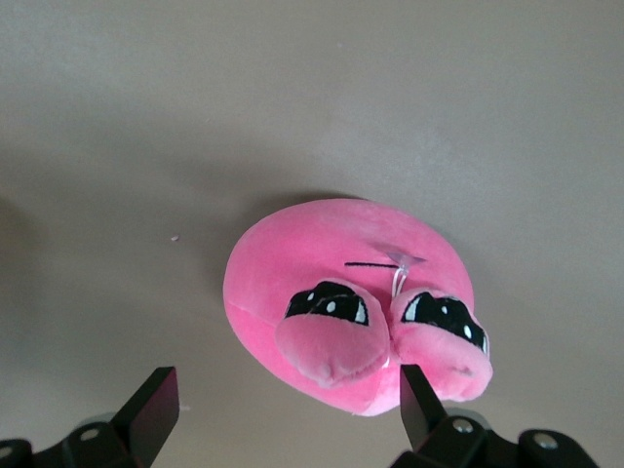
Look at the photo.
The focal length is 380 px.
what depth is the toy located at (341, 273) at

I'd estimate 8.6 inches.

How far across, left or right, is the toy from the jaws?

Around 1.1 inches right.

